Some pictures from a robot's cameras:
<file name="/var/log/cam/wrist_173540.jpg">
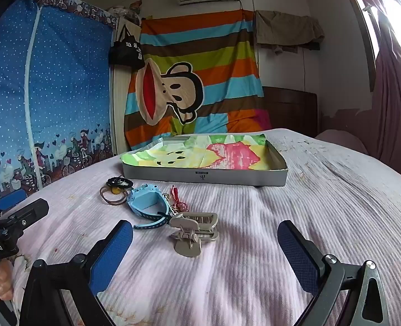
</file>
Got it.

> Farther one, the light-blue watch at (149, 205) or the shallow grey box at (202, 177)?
I'd go with the shallow grey box.
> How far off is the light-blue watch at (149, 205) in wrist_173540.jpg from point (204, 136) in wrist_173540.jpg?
approx 0.340 m
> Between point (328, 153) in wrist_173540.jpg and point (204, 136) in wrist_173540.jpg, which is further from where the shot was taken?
Point (204, 136) in wrist_173540.jpg, I'd say.
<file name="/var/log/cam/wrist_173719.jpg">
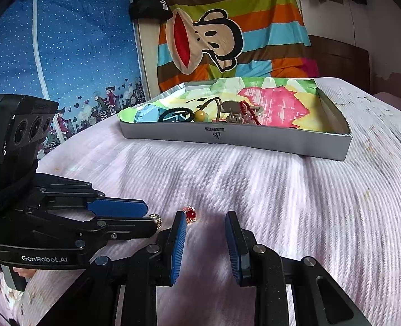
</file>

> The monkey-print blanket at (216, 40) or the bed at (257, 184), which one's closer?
Going with the bed.
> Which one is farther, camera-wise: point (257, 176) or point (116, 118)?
That's point (116, 118).
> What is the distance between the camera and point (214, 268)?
I'd say 0.097 m.
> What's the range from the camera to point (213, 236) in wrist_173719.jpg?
Roughly 0.115 m from the viewpoint.
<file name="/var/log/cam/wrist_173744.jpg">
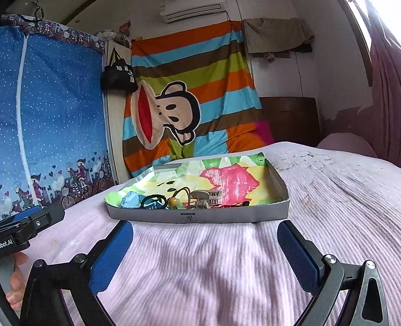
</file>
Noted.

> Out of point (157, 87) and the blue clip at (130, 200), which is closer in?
The nearer one is the blue clip at (130, 200).
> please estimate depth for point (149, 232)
I'd estimate 0.253 m.
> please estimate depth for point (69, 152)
Around 0.829 m.
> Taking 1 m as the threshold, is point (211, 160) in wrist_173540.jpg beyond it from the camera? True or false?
False.
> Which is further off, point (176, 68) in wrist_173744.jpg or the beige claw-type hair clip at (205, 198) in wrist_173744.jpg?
That would be point (176, 68) in wrist_173744.jpg.
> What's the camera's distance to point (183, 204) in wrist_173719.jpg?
It's about 0.147 m away.
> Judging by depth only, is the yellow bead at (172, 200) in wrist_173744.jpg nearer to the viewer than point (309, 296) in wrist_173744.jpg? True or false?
False.
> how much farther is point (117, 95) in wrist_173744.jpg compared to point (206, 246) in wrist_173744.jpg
It's 1.166 m farther away.
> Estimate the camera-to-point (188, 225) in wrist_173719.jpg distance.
0.128 m from the camera.
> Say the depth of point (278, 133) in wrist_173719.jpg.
It's roughly 0.166 m from the lens.
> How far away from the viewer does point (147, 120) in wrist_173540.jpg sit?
Point (147, 120) in wrist_173540.jpg sits about 1.429 m away.
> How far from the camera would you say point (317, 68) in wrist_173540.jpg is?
1.363 m, roughly.
